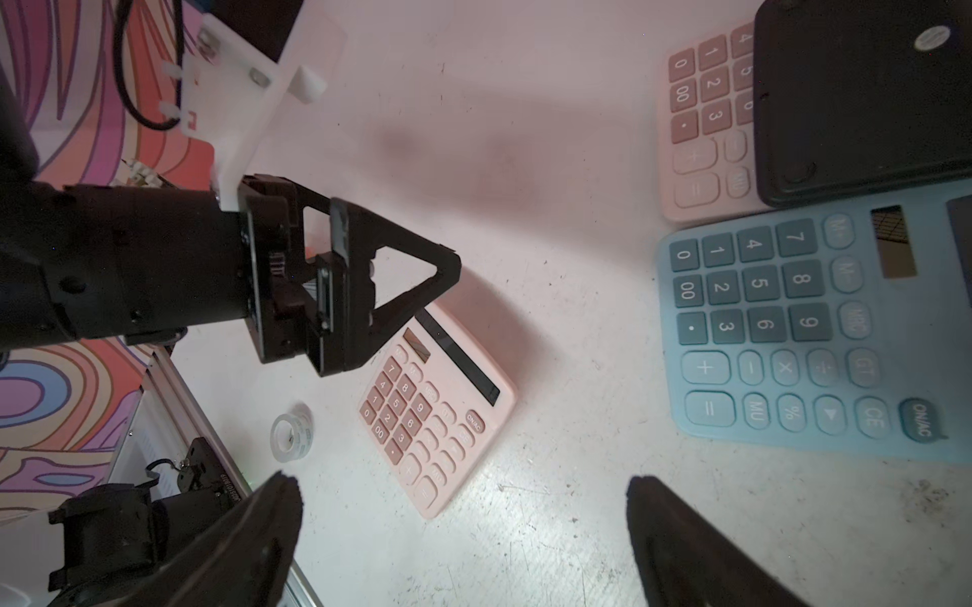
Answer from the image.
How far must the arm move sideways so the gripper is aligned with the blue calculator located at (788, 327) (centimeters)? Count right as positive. 17.1
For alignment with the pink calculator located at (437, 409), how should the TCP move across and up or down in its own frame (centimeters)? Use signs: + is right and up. -2.8, -10.9
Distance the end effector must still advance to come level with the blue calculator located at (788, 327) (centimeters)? 9.7
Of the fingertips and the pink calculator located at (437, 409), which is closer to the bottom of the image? the fingertips
